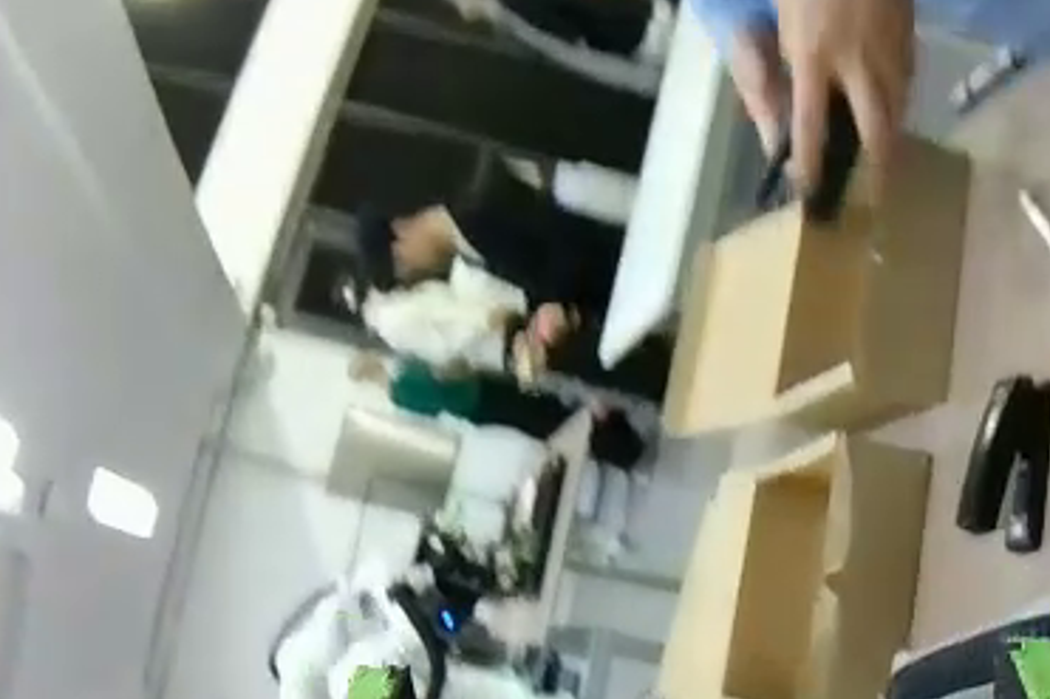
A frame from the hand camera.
* **the black stapler seen at (1011, 457) major axis length (inches):** 4.0
* **camera depth of the black stapler seen at (1011, 457) (inches):** 26.4
